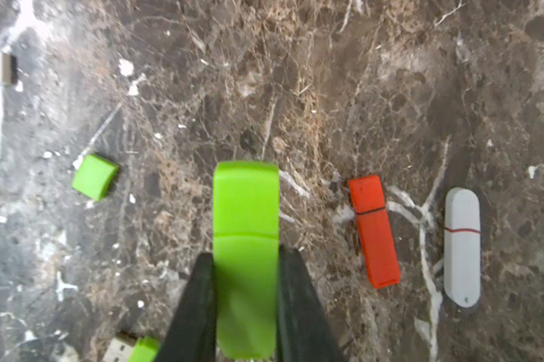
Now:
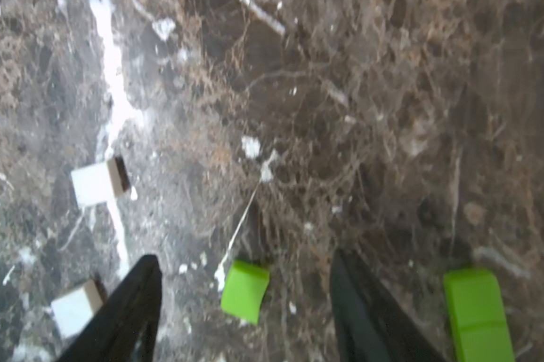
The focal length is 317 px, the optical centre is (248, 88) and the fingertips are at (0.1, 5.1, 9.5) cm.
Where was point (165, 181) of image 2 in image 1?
[48, 81]
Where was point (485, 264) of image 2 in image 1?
[280, 183]
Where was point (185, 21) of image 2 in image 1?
out of view
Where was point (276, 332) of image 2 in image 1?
[114, 217]
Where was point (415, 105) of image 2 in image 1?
[251, 61]
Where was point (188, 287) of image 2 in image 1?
[48, 171]
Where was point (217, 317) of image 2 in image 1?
[67, 199]
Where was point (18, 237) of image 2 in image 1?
out of view
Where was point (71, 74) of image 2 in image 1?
out of view
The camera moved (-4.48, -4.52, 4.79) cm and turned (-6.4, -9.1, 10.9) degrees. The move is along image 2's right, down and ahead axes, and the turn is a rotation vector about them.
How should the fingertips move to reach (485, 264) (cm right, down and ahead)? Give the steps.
Same point in image 1: (280, 183)
Lens distortion: small
Without the rotation = (280, 183) rotated by (6.4, 9.1, -10.9) degrees = (345, 136)
Disparity in x = 345 − 485 = -140 px
Pixels from centre = 345 − 248 = 97 px
Depth = (focal length × move right − pixels from centre × move ahead) / disparity = (317 × (-4.48) − 97 × 4.79) / (-140) = (-1420.16 − 464.63) / (-140) = -1884.79 / (-140) = 13.5 cm
Right of the camera ≈ 10.2 cm
Down from the camera ≈ 7.1 cm
Offset = (right, down, depth) − fingertips = (10.2, 7.1, 13.5) − (0.1, 5.1, 9.5) = (10.1, 2.0, 4.0) cm
Between the fingers? no
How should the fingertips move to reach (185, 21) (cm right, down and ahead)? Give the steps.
Same point in image 1: out of view, so can't triangulate
Estimated depth ≈ 14.3 cm
Right of the camera ≈ -2.8 cm
Down from the camera ≈ -2.8 cm
Offset = (right, down, depth) − fingertips = (-2.8, -2.8, 14.3) − (0.1, 5.1, 9.5) = (-2.9, -7.9, 4.8) cm
Between the fingers? no
